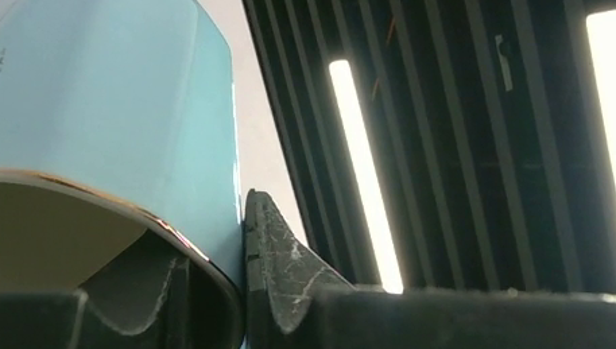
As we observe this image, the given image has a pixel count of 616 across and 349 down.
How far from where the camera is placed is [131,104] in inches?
4.41

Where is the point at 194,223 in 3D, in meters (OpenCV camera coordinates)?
(-0.021, 0.009, 0.105)

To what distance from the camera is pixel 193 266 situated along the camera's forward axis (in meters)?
0.105

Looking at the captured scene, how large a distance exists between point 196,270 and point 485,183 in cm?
203.2

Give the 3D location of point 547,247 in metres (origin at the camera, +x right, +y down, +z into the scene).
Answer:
(0.751, 0.227, 1.986)

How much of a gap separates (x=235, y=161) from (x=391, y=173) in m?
2.322

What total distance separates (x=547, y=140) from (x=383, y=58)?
26.86 inches

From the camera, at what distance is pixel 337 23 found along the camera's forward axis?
2311 mm

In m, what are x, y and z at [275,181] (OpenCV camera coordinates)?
(-0.046, 0.009, 0.800)

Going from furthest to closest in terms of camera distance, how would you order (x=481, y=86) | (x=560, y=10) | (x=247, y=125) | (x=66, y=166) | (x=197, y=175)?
(x=481, y=86), (x=560, y=10), (x=247, y=125), (x=197, y=175), (x=66, y=166)

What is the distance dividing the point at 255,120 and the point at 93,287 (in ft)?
2.296

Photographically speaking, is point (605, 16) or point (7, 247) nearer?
point (7, 247)

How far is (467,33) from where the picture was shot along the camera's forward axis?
6.311 ft

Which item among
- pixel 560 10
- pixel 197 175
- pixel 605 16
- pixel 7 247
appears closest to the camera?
pixel 197 175

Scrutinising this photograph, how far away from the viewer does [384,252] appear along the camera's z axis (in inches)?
102.47

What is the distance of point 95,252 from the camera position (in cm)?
15.5

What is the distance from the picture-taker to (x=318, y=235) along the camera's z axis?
9.756 feet

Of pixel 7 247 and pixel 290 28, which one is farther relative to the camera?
pixel 290 28

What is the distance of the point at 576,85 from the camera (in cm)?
175.4

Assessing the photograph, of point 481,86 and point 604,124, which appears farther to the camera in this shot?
point 481,86

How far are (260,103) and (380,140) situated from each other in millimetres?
1652

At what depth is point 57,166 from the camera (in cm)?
9.2

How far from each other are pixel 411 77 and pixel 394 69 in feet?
0.500
